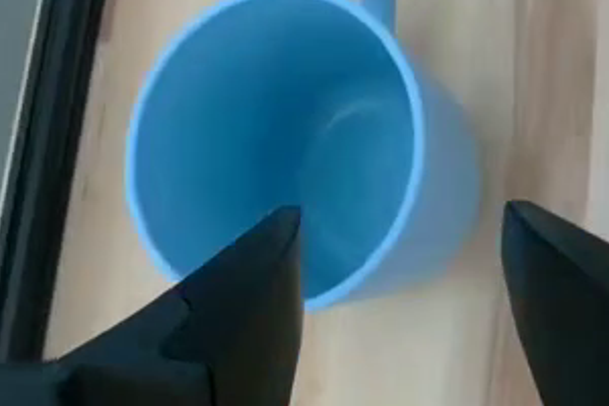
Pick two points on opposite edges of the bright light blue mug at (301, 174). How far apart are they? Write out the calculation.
Actual size ≈ 8.6 cm
Edge pixels: (218, 4), (361, 296)
Apparent size = sqrt((361 - 218)^2 + (296 - 4)^2) = 325 px
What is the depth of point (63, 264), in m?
0.300
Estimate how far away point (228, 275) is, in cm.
7.8
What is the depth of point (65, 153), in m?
0.305
